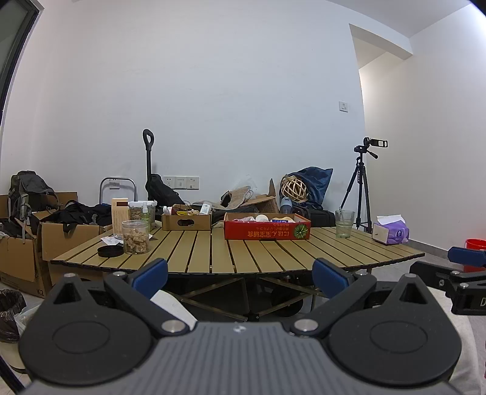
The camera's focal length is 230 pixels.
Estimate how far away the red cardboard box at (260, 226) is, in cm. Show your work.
Real size ~ 32.5 cm
Edge pixels: (224, 226), (310, 226)
Apparent size = 310 - 224 = 86 px
Depth = focal length * real size / apparent size = 230 * 32.5 / 86 = 86.9 cm
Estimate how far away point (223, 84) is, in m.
1.526
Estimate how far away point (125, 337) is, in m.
0.050
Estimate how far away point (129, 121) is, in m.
1.453
